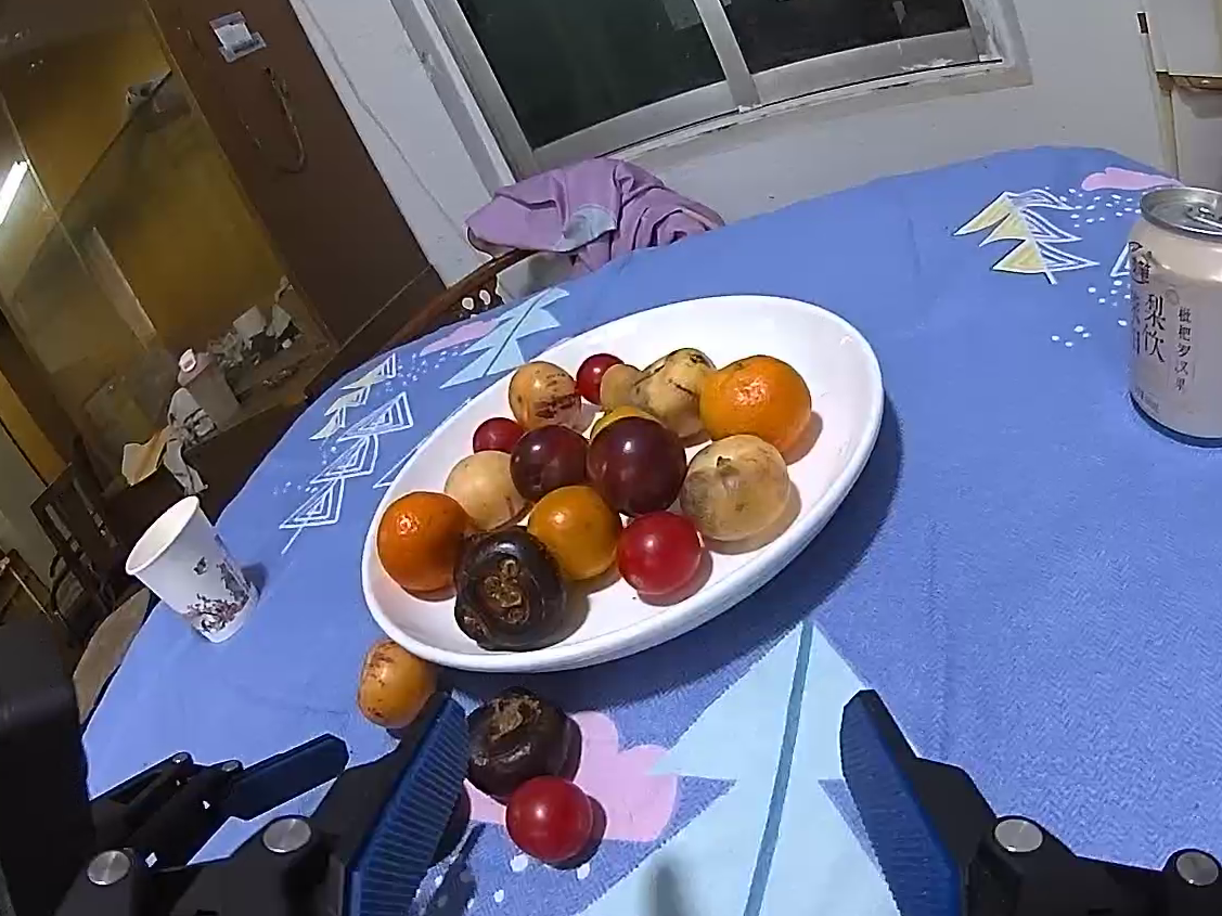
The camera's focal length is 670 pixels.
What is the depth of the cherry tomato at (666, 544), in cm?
24.2
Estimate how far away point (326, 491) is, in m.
0.492
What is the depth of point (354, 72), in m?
1.112
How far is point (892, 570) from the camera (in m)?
0.229
